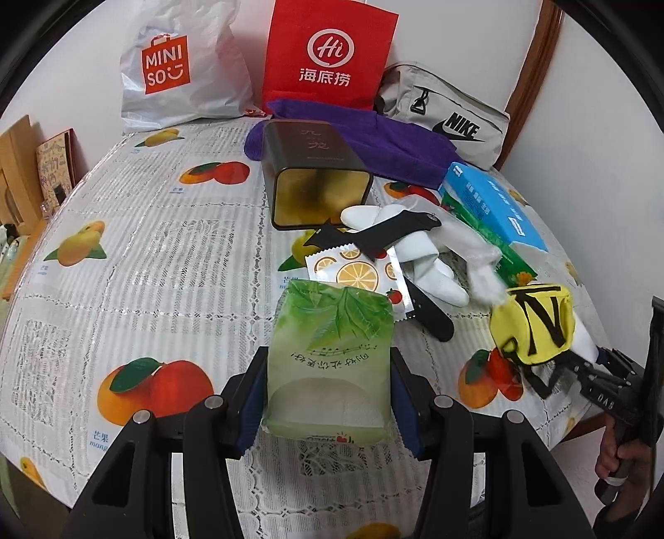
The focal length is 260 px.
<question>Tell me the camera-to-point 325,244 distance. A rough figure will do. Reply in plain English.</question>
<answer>The distance between the lens and point 325,244 is 18 centimetres.</answer>
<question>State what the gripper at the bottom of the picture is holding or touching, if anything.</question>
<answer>Its two jaws are on either side of a soft green and white packet, seemingly gripping it.</answer>
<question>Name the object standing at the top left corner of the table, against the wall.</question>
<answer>A white Miniso plastic bag</answer>
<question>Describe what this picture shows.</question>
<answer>A black two-jawed gripper reaches over a table with a fruit-patterned cloth, towards a green and white packet among a metal tin, gloves, shopping bags and other items, while a hand holds another black device at the right.</answer>
